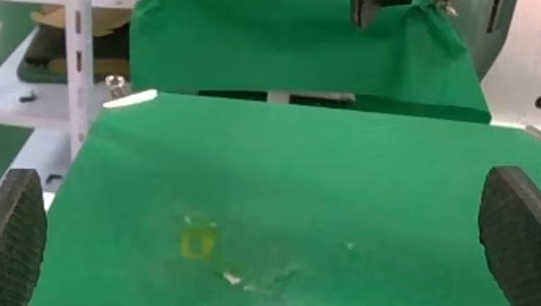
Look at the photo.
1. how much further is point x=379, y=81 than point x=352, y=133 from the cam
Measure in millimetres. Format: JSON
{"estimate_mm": 552}
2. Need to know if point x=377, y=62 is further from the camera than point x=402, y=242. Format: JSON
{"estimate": true}
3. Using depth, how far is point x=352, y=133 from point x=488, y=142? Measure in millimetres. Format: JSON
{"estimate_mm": 168}
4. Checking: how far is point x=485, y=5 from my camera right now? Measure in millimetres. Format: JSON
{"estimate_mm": 1935}
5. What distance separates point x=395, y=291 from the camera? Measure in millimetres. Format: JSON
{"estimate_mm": 651}
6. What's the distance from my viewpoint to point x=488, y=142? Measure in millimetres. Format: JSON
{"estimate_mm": 874}
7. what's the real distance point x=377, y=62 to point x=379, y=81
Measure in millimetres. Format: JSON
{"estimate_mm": 43}
